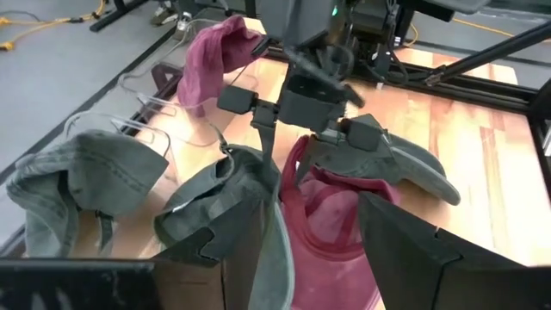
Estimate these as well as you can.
**Across and up/down, how far is the maroon fabric at column 234, row 38 from where the TCP is pointing?**
Slide 3 in to the left and 3 in up.

**What's the approach-axis offset to the maroon fabric at column 234, row 38 from the fingertips?**
Close to 16 in.

